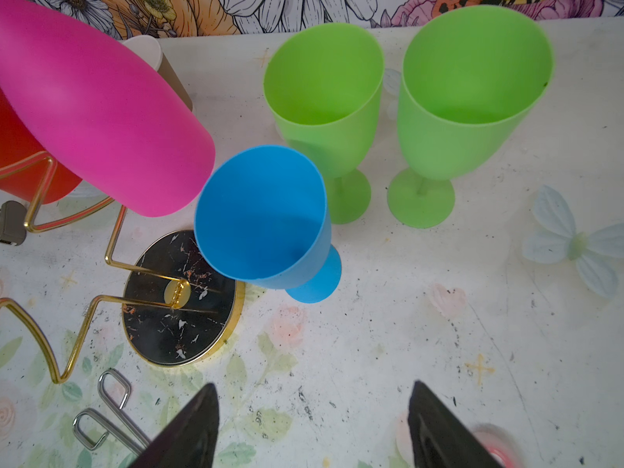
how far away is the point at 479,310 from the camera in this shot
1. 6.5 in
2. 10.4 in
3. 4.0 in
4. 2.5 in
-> 2
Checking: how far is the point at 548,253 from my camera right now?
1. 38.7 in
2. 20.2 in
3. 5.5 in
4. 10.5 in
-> 4
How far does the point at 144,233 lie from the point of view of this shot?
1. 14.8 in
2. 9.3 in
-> 1
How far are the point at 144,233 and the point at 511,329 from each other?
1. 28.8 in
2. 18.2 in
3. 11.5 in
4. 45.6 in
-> 2
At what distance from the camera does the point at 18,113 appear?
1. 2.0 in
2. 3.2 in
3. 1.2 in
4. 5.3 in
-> 4
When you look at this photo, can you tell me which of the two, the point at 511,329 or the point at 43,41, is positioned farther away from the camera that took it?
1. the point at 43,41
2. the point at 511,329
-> 2
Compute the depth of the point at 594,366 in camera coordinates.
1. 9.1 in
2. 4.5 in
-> 1
